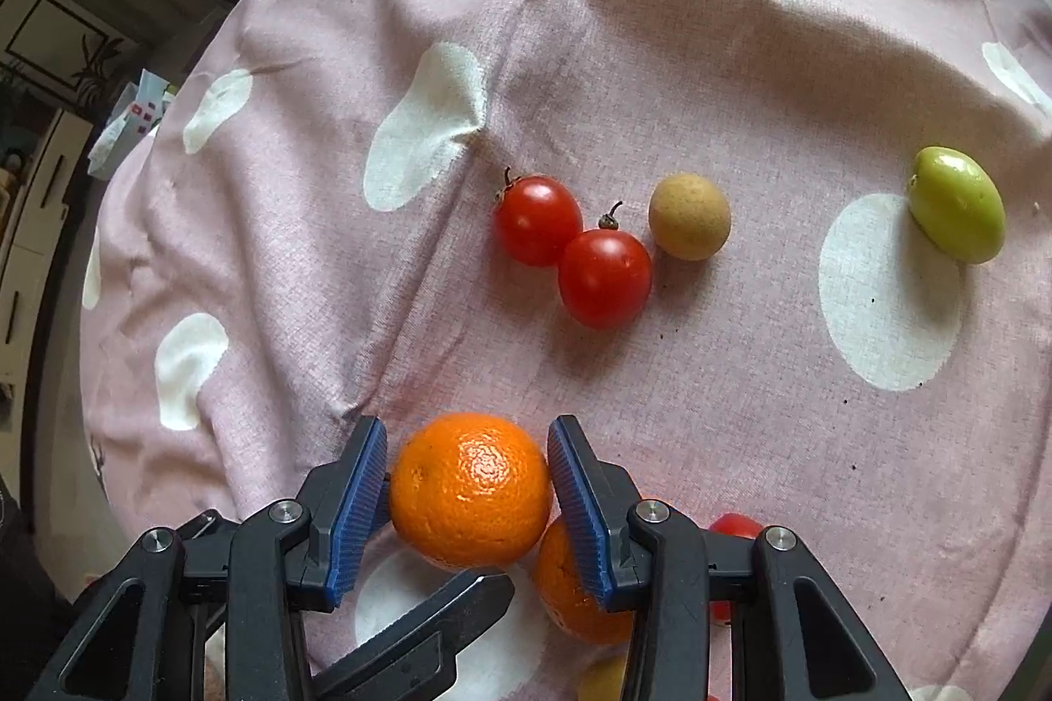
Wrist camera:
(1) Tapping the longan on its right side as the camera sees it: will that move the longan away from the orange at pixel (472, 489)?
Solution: No
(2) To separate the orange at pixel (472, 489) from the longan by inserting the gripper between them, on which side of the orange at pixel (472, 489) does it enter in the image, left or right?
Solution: Right
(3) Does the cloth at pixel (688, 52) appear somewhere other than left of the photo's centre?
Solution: Yes
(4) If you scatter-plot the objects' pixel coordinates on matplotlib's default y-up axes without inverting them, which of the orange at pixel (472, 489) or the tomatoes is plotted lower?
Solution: The tomatoes
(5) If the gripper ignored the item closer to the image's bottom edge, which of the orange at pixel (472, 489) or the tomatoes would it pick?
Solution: The tomatoes
